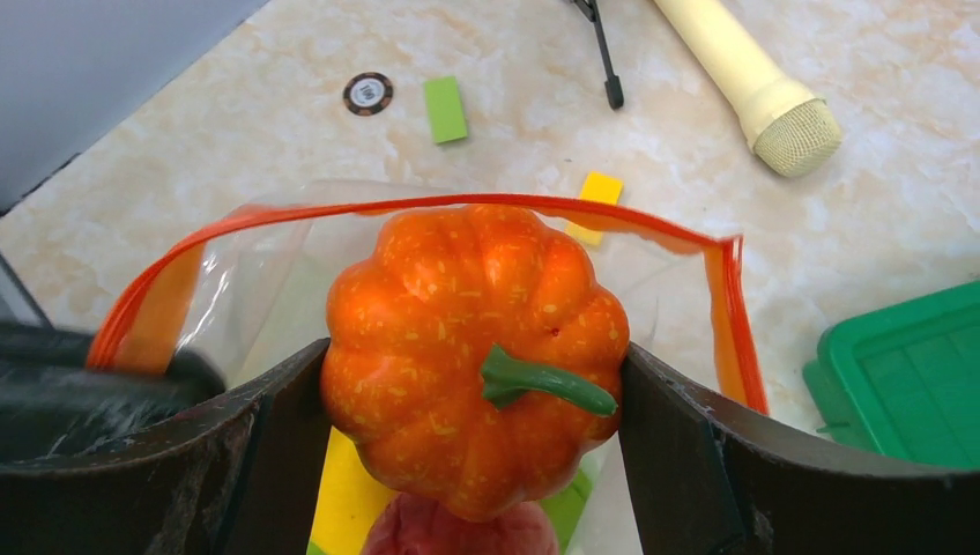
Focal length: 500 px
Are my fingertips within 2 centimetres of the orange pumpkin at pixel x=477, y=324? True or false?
false
